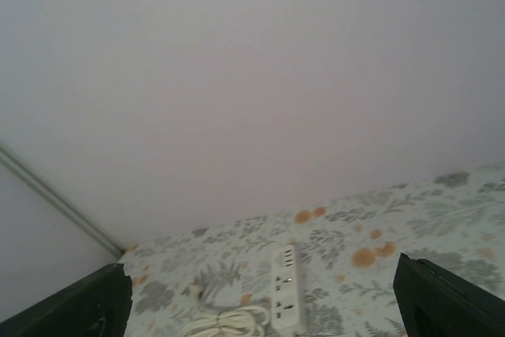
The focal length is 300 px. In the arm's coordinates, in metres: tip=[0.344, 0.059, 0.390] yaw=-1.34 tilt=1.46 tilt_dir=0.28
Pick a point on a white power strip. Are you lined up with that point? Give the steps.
White power strip: at (289, 319)
Going straight down, the gripper lands: below the picture
Error right in the picture ≈ -0.138 m
Error up in the picture ≈ 0.210 m
Picture right, in the arm's axes = (cos(yaw), sin(yaw)) = (cos(-1.34), sin(-1.34)) = (0.229, -0.973)
Picture up, in the arm's axes = (-sin(yaw), cos(yaw)) = (0.973, 0.229)
Move = error right × picture right + error up × picture up = -0.138 × (0.229, -0.973) + 0.210 × (0.973, 0.229) = (0.173, 0.182) m
New position = tip + move = (0.344, 0.059) + (0.173, 0.182) = (0.517, 0.241) m
Distance to move = √(0.173² + 0.182²) = 0.251 m
Lined up (within 0.02 m)? 0.251 ≥ 0.02, so no
